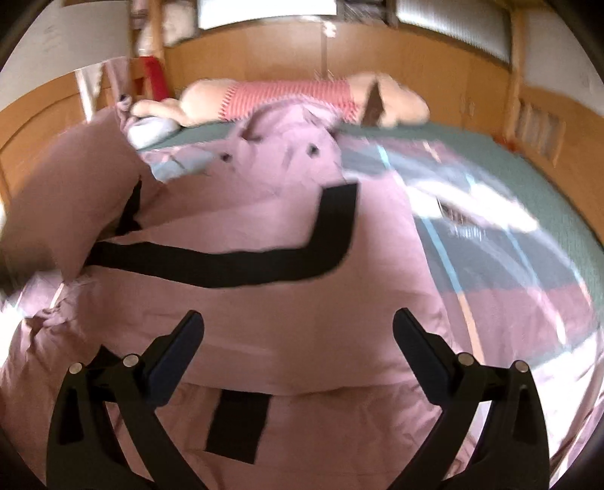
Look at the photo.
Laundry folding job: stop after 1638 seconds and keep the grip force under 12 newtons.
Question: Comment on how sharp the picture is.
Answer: The picture is somewhat soft, with noticeable blur on the raised pink fabric at the left.

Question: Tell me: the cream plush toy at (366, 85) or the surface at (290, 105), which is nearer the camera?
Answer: the surface at (290, 105)

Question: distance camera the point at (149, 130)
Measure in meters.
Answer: ~0.682 m

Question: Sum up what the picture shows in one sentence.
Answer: A gripper is held over a pink and black garment laid out on a bed, with a stuffed figure lying behind it.

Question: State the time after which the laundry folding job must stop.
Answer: The job must stop after 1638 seconds.

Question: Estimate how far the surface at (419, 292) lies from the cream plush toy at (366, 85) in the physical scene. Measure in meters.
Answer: ~0.816 m

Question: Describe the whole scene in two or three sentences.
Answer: A pink garment with black bands is spread over a bed with patterned bedding, and two black gripper fingers reach in from the bottom of the view. Behind it, a soft doll-like figure in red and white stripes lies along the far edge of the bed. Curved wooden panels surround the bed.

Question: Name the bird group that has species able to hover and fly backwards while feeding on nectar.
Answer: Hummingbirds can hover and fly backwards while feeding on nectar.

